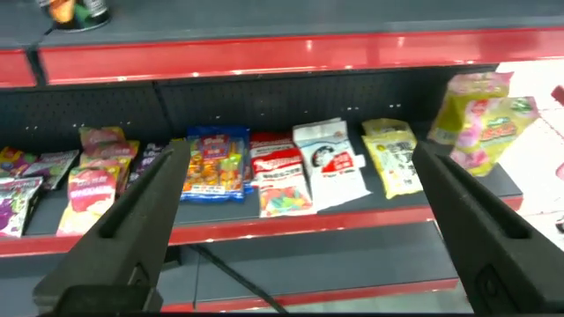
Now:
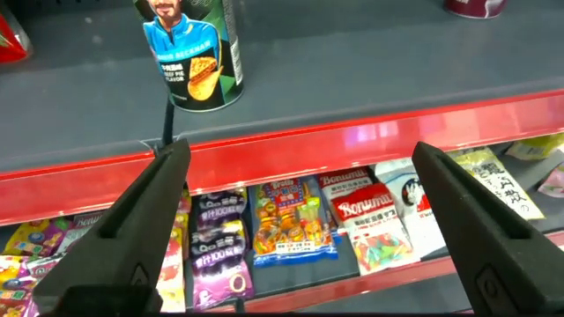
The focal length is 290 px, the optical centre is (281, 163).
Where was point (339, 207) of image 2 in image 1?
[254, 163]
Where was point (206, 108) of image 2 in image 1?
[73, 29]
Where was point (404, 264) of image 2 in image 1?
[300, 214]
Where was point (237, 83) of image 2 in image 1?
[93, 14]
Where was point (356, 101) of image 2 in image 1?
[170, 31]
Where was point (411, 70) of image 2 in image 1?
[229, 17]
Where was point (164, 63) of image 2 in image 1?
out of view
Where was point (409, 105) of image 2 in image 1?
[204, 34]
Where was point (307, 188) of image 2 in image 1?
[234, 147]
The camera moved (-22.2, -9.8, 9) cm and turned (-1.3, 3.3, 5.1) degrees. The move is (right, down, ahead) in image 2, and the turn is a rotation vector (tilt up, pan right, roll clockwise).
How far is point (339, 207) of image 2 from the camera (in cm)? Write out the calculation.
Same point in image 1: (254, 163)
Lens distortion: small
With the camera's turn undone = (254, 163) rotated by (1.3, -3.3, -5.1) degrees = (237, 160)
Disparity in x = 237 − 339 = -102 px
Pixels from centre = 237 − 281 = -44 px
Depth = (focal length × move right − pixels from centre × move ahead) / disparity = (290 × (-22.2) − (-44) × 9) / (-102) = (-6438 − (-396)) / (-102) = -6042 / (-102) = 59.2 cm
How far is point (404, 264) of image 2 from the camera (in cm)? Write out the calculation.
Same point in image 1: (300, 214)
Lens distortion: small
With the camera's turn undone = (300, 214) rotated by (1.3, -3.3, -5.1) degrees = (287, 206)
Disparity in x = 287 − 404 = -117 px
Pixels from centre = 287 − 281 = 6 px
Depth = (focal length × move right − pixels from centre × move ahead) / disparity = (290 × (-22.2) − 6 × 9) / (-117) = (-6438 − 54) / (-117) = -6492 / (-117) = 55.5 cm
